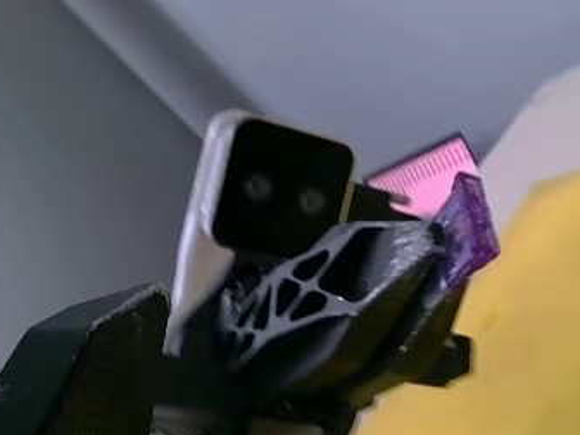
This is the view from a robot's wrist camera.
### Distance of the purple fuse @ <470, 223> from the lens (meters)? Roughly is fine. Digits only.
0.10

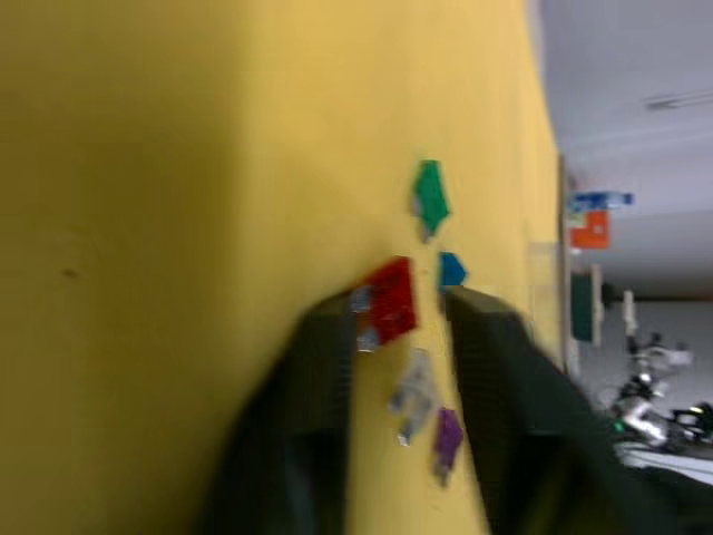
### Distance of the small red plastic fuse @ <389, 301> from the lens (meters)? Roughly is fine. Digits only.
0.10

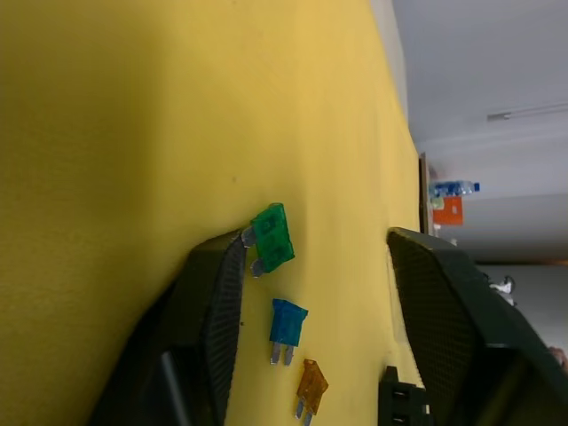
### Distance of the green fuse @ <272, 237> from the lens (meters)? Roughly is fine. Digits only.
0.11

